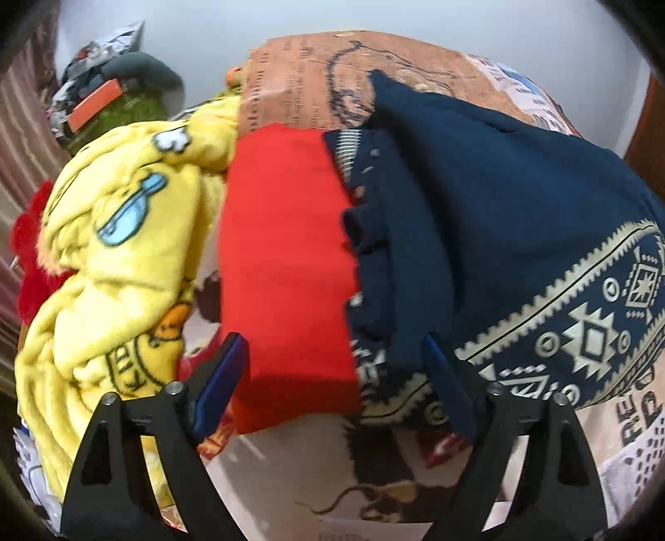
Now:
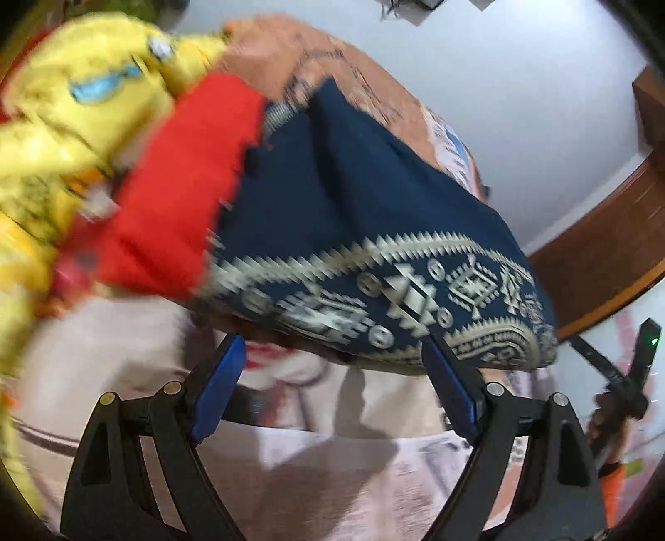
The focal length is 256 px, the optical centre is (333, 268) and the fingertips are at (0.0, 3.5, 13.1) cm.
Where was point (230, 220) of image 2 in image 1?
[372, 318]
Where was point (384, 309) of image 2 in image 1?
[569, 368]
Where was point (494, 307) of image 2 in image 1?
[660, 298]
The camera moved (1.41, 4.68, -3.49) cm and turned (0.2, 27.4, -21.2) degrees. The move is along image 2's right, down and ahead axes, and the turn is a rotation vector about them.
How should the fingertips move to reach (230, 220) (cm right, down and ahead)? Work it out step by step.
Match in image 1: (372, 318)
Lens distortion: small
With the camera's turn undone = (372, 318) rotated by (-0.2, -27.4, 21.2) degrees = (226, 310)
Disparity in y = 310 - 220 = 90 px
Pixels from centre = 310 - 268 = 42 px
Depth = (focal length · move down - pixels from centre · move ahead) / disparity = (256 · 4.68 - 42 · (-3.49)) / 90 = (1198.08 - (-146.58)) / 90 = 1344.66 / 90 = 14.9 cm
Right of the camera ≈ -6.4 cm
Down from the camera ≈ -3.0 cm
Offset = (right, down, depth) - fingertips = (-6.4, -3.0, 14.9) - (0.0, 3.5, 13.1) = (-6.4, -6.5, 1.8) cm
Between the fingers? no
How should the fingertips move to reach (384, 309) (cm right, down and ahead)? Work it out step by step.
Match in image 1: (569, 368)
Lens distortion: too large to triangulate
Estimated depth ≈ 13.9 cm
Right of the camera ≈ 2.9 cm
Down from the camera ≈ 2.3 cm
Offset = (right, down, depth) - fingertips = (2.9, 2.3, 13.9) - (0.0, 3.5, 13.1) = (2.9, -1.2, 0.8) cm
Between the fingers? maybe
